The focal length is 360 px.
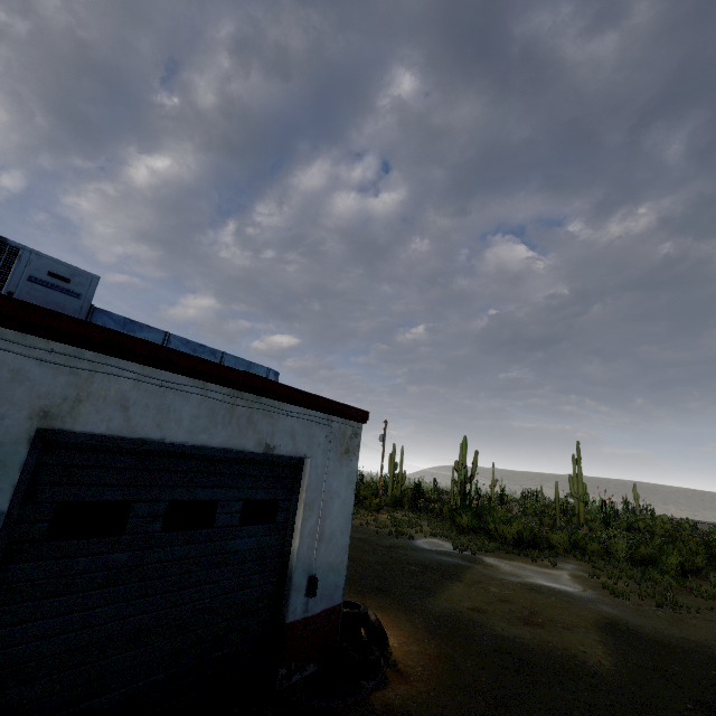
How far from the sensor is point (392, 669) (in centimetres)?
624

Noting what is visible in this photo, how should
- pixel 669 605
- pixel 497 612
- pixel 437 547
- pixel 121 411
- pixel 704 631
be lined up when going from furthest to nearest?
1. pixel 437 547
2. pixel 669 605
3. pixel 704 631
4. pixel 497 612
5. pixel 121 411

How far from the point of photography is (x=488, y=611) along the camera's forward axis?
10.3 meters

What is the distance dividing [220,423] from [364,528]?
20743 mm

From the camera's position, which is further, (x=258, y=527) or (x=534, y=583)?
(x=534, y=583)

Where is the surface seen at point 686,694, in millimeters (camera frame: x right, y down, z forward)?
(6374, 6526, 6949)

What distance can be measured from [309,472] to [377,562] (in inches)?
410

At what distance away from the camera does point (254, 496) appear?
5234mm

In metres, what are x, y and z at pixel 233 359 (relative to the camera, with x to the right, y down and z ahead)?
(-2.21, 0.03, 6.35)

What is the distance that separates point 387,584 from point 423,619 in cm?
265

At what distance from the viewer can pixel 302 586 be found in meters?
5.63

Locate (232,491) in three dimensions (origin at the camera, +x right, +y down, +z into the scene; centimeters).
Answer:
(-174, 185, 495)

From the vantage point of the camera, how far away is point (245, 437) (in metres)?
4.99

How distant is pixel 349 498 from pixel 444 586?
26.5 feet

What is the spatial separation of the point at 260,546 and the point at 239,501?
0.80 metres

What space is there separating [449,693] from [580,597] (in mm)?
10136

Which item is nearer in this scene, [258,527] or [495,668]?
[258,527]

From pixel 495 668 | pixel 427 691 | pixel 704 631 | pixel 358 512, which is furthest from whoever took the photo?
pixel 358 512

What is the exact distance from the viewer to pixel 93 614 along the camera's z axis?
3.59 metres

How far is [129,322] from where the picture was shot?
5.03 meters

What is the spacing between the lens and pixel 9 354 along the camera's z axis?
3.12 metres

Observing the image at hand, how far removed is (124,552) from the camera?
3854 millimetres

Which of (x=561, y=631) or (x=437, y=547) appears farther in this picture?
(x=437, y=547)
